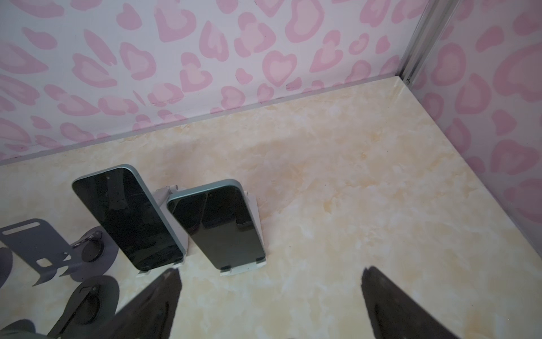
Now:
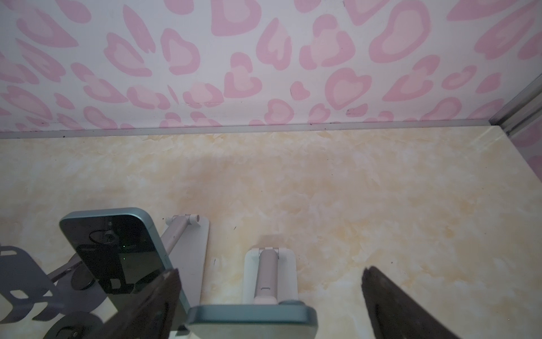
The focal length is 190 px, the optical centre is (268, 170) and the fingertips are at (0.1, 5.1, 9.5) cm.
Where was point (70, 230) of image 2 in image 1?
[84, 190]
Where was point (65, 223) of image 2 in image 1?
[78, 183]
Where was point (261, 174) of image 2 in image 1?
[224, 147]
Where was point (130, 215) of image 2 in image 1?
[123, 169]
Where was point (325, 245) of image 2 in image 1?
[277, 185]
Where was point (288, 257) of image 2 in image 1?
[250, 199]
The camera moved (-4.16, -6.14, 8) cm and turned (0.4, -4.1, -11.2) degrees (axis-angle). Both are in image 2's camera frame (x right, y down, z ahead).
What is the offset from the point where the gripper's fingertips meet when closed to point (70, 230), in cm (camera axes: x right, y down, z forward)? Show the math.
Same point in image 1: (84, 190)
Lens distortion: small
Without the rotation = (84, 190) rotated by (-0.4, 4.1, 11.2) degrees = (108, 157)
Shift in y = 157 - 230 = -73 px
Pixels from centre = 157 - 170 = -13 px
Depth = (focal length · move down - pixels from centre · move ahead) / shift = (190 · (-6.14) - (-13) · 8) / (-73) = (-1166.6 - (-104)) / (-73) = -1062.6 / (-73) = 14.6 cm
Right of the camera ≈ -15.3 cm
Down from the camera ≈ 4.3 cm
From the fingertips = (right, down, depth) - fingertips = (-15.3, 4.3, 14.6) - (0.1, 5.1, 9.5) = (-15.4, -0.8, 5.1) cm
Would closing now pinch that exact spot? no
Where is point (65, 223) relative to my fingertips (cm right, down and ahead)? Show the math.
Same point in image 1: (78, 183)
Lens distortion: small
Without the rotation = (78, 183) rotated by (-0.4, 4.1, 11.2) degrees = (104, 150)
Shift in y = 150 - 223 = -73 px
Pixels from centre = 150 - 170 = -20 px
Depth = (focal length · move down - pixels from centre · move ahead) / shift = (190 · (-6.14) - (-20) · 8) / (-73) = (-1166.6 - (-160)) / (-73) = -1006.6 / (-73) = 13.8 cm
Right of the camera ≈ -14.8 cm
Down from the camera ≈ 3.6 cm
From the fingertips = (right, down, depth) - fingertips = (-14.8, 3.6, 13.8) - (0.1, 5.1, 9.5) = (-14.9, -1.5, 4.3) cm
Would closing now pinch that exact spot? no
